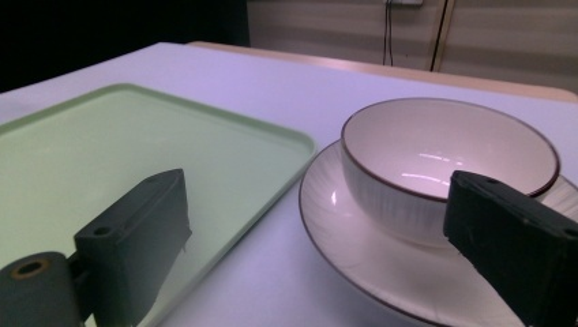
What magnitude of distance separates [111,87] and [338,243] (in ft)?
1.450

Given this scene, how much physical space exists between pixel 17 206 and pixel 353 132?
0.297 meters

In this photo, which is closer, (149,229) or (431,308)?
(149,229)

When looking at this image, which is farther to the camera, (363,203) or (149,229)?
(363,203)

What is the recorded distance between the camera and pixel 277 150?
0.995 ft

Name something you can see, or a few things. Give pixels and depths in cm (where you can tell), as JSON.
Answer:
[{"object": "plate", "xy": [355, 256], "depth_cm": 19.3}, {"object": "bowl", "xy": [447, 164]}]

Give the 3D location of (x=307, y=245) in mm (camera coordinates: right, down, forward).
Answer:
(13, 58, 206)

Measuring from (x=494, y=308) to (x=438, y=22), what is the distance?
1.500 m

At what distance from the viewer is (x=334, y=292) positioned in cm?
17.8

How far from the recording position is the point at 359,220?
0.721 feet

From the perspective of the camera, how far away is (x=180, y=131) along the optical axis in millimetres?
348

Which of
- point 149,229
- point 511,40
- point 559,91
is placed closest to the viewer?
point 149,229

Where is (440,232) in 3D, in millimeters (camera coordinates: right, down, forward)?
(78, 35, 151)

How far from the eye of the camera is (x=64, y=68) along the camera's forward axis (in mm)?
963

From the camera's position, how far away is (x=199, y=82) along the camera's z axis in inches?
19.12

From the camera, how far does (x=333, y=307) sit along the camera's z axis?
0.170m

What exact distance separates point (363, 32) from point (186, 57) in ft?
3.903

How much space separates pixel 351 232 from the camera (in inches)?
8.32
